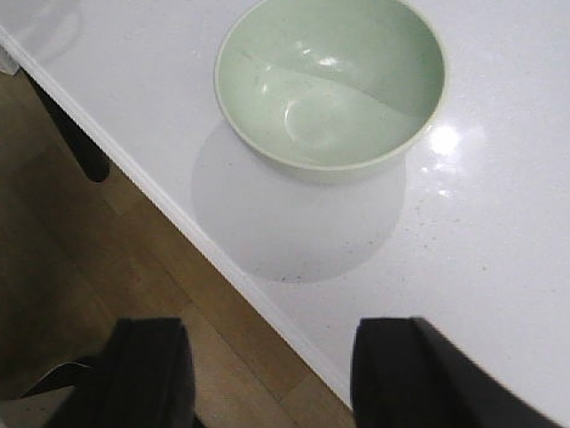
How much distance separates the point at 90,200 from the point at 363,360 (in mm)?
1241

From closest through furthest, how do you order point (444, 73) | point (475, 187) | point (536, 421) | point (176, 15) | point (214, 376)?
1. point (536, 421)
2. point (444, 73)
3. point (475, 187)
4. point (176, 15)
5. point (214, 376)

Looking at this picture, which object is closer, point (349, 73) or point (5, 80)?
point (349, 73)

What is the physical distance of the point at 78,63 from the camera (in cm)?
42.9

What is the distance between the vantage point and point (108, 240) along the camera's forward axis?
122.7cm

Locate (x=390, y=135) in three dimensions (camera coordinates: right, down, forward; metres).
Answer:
(0.065, -0.049, 0.374)

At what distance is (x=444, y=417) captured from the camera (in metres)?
0.09

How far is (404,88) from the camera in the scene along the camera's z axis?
373mm

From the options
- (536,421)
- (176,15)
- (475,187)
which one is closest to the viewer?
(536,421)

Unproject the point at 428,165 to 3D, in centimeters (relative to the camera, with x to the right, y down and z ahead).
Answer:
(9.1, -3.1, 38.5)

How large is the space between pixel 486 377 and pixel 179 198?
31.0 centimetres

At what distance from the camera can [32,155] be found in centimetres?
132.3

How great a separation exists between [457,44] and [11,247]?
108.2cm

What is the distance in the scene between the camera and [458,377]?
0.09 meters

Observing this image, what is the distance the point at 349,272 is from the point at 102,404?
0.916ft

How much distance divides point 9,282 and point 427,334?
49.23 inches

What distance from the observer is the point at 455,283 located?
354mm

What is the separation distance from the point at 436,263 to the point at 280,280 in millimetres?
93

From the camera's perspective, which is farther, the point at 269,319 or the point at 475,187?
the point at 475,187

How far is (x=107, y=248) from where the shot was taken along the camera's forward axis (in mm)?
1220

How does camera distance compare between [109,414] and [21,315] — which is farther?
[21,315]

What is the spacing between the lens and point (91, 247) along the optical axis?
1223 mm

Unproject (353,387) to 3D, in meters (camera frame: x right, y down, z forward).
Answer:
(0.012, 0.032, 0.111)
